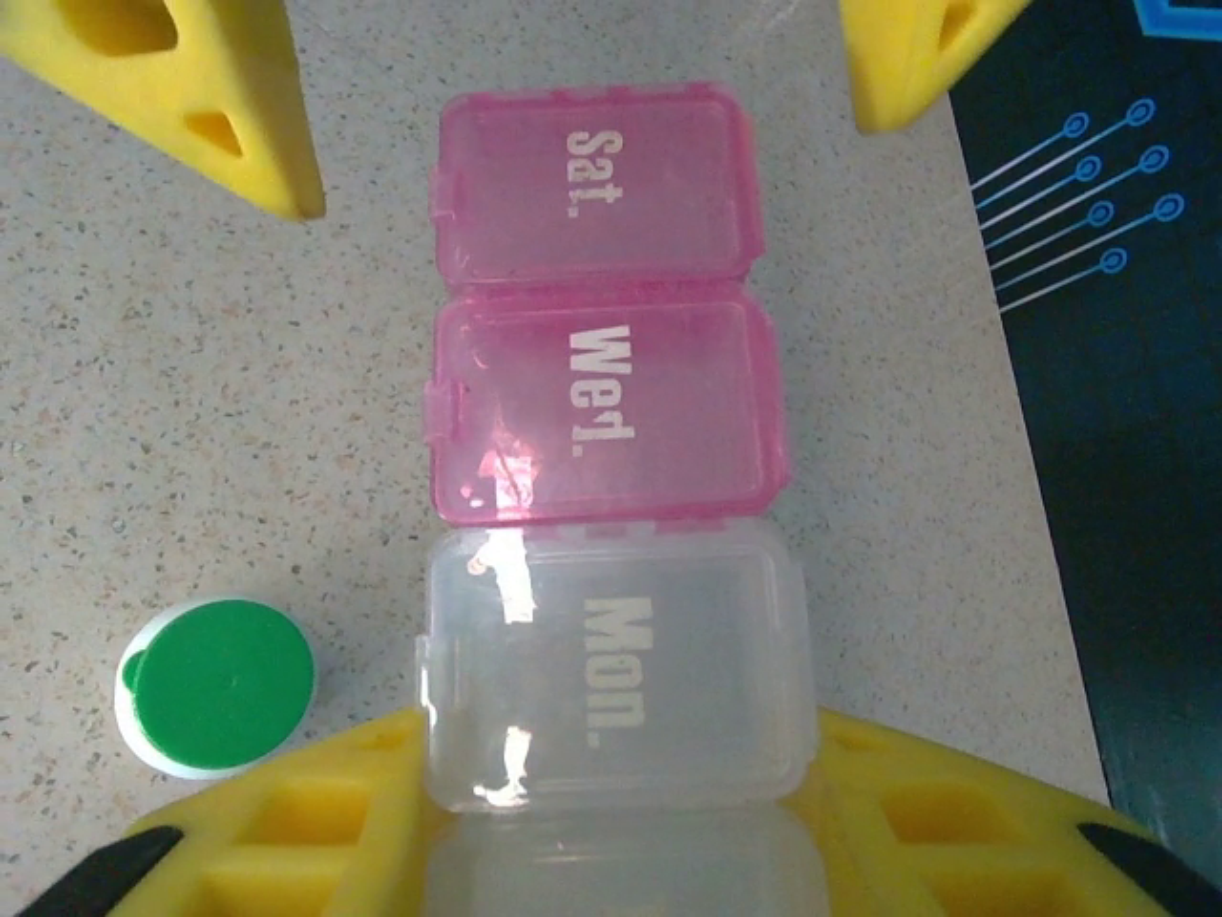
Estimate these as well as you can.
### Estimate, in the real 3D scene, the distance from the green cap at (214, 688) to the pill box at (613, 667).
(a) 0.097 metres
(b) 0.144 metres
(c) 0.213 metres
(d) 0.316 metres
(b)

### To pick up the pill box at (613, 667), how wide is it across?
(a) 0.003 metres
(b) 0.006 metres
(c) 0.013 metres
(d) 0.028 metres
(d)

### What distance is the green cap at (214, 688) from the camera at?
(a) 0.178 metres
(b) 0.252 metres
(a)

### If you measured the pill box at (613, 667) with a tape, what would you get along its longest side?
(a) 0.025 metres
(b) 0.010 metres
(c) 0.016 metres
(d) 0.040 metres
(d)

